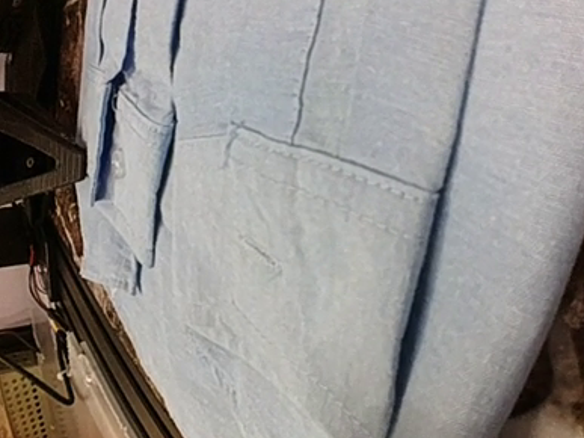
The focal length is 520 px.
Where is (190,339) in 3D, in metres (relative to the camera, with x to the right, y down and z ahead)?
(-0.033, 0.039, 0.165)

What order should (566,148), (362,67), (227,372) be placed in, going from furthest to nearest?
(227,372) > (362,67) > (566,148)

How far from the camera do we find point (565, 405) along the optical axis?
0.227 feet

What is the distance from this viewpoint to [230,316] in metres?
0.137

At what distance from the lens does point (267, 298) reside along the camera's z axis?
11.9 cm

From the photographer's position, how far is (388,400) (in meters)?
0.087

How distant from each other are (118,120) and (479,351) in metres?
0.176

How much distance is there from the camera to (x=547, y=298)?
0.064 meters

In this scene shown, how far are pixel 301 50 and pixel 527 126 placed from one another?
2.04 inches

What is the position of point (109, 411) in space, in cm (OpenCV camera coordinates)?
(-12.7, 13.0, 32.3)

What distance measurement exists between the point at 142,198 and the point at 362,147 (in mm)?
120

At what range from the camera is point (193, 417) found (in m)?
0.172

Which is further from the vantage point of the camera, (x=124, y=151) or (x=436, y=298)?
(x=124, y=151)

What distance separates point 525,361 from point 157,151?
0.455 feet

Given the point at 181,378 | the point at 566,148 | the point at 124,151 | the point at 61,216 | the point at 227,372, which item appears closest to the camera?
the point at 566,148

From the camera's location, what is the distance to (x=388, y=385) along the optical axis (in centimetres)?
8.7

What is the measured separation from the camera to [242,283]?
0.129 metres

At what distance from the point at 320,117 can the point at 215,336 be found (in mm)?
79

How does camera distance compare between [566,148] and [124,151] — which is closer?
[566,148]

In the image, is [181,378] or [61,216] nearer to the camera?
[181,378]

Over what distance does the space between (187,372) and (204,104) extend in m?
0.091

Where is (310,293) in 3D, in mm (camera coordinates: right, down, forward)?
(4, 15, 105)

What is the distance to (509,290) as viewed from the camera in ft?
0.219
